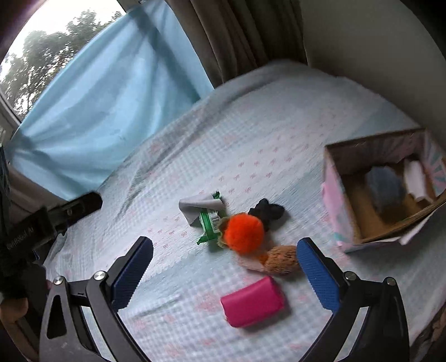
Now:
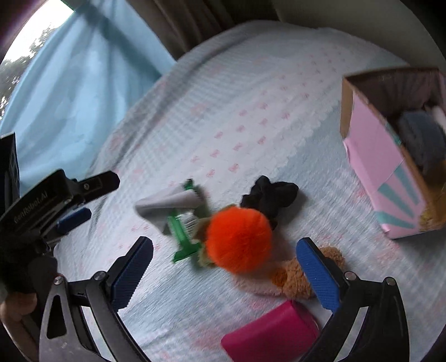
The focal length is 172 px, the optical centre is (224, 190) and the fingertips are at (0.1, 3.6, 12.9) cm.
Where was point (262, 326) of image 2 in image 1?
[246, 292]
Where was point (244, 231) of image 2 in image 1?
[248, 229]
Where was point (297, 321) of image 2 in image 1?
[270, 290]
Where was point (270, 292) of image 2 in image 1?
[256, 269]
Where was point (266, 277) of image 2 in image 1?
[256, 258]
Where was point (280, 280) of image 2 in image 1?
[264, 260]
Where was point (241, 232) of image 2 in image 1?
[246, 230]
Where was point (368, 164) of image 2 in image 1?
[331, 202]
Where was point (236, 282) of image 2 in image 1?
[237, 261]
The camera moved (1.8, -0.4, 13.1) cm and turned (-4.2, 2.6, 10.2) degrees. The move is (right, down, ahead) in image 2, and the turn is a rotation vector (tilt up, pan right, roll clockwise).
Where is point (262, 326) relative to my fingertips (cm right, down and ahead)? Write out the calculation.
Same point in image 1: (246, 292)
Lens distortion: too large to triangulate
Depth ≈ 13.1 cm
Right of the camera ≈ 3.9 cm
Down from the camera ≈ 13.9 cm
Offset = (right, down, depth) - fingertips = (3.9, 13.9, 13.1) - (0.1, 3.6, 12.9) = (3.8, 10.3, 0.2) cm
Is that point where the fingertips would close? no
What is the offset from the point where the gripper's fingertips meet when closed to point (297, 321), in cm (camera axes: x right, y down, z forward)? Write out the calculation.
Same point in image 1: (270, 290)
Lens distortion: too large to triangulate
Depth ≈ 11.5 cm
Right of the camera ≈ 6.9 cm
Down from the camera ≈ 12.3 cm
Offset = (right, down, depth) - fingertips = (6.9, 12.3, 11.5) - (0.1, 3.6, 12.9) = (6.8, 8.7, -1.4) cm
Is that point where the fingertips would close? no
